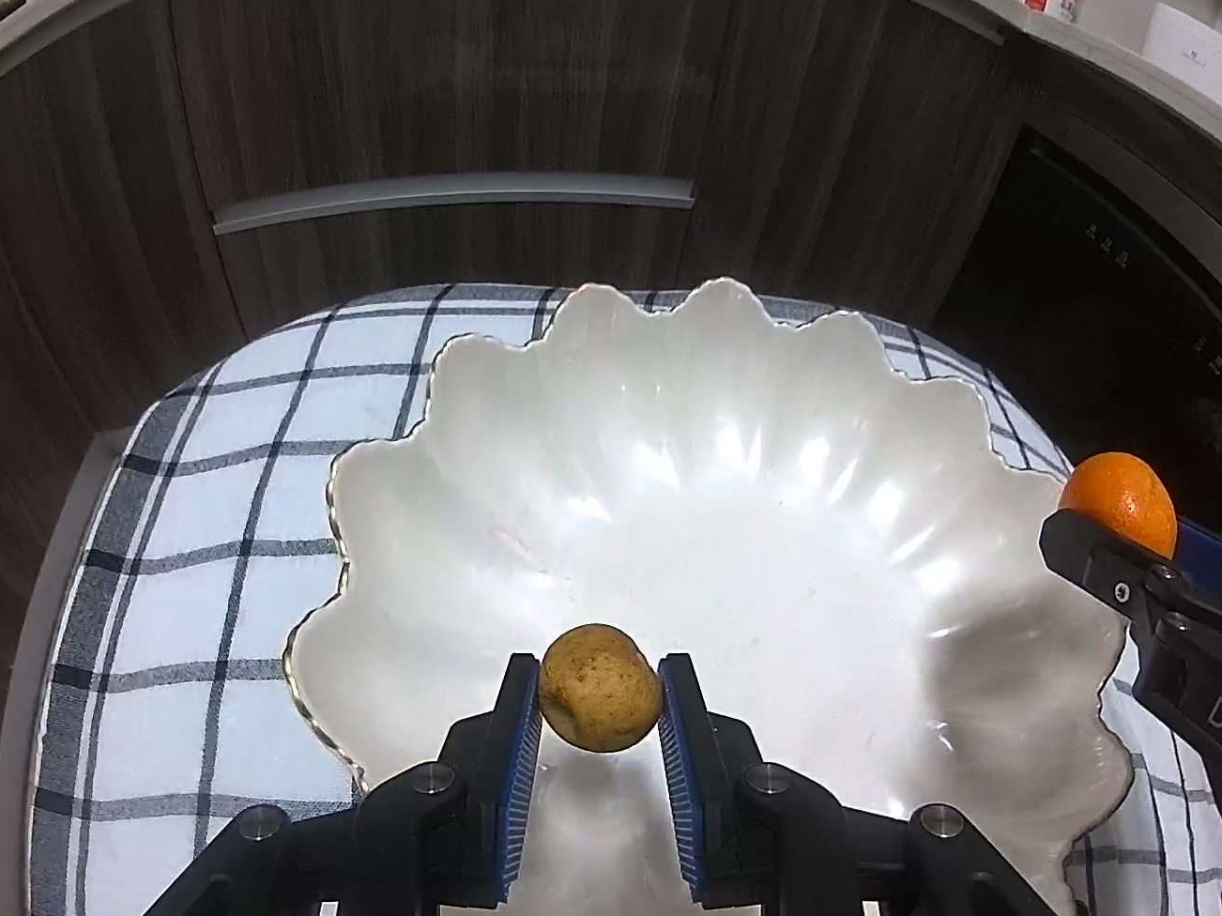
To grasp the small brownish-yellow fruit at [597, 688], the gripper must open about 0.9 in.
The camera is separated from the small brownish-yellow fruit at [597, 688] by 4.1 in.
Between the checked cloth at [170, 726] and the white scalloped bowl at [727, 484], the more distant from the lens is the white scalloped bowl.
